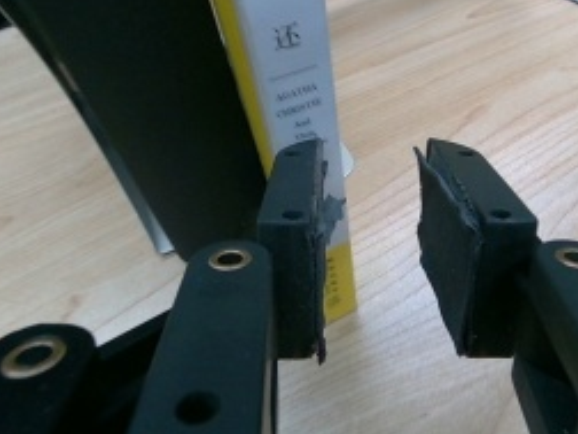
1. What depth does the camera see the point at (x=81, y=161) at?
9.4 in.
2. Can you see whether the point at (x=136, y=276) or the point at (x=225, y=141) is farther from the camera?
The point at (x=136, y=276).
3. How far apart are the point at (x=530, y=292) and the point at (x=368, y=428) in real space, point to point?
3.2 in.
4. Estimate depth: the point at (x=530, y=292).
2.9 in.
